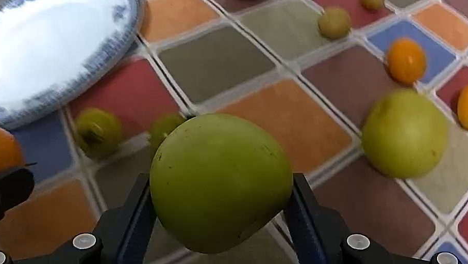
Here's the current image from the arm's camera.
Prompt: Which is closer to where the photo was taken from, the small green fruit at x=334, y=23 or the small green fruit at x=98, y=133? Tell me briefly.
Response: Going with the small green fruit at x=98, y=133.

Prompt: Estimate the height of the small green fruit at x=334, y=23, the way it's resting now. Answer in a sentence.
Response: Its top is 2.2 centimeters up.

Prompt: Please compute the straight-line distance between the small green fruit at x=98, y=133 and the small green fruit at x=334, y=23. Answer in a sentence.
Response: It comes to 18.8 centimeters.

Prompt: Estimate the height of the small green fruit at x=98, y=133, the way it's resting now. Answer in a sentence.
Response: Its top is 2.5 centimeters up.

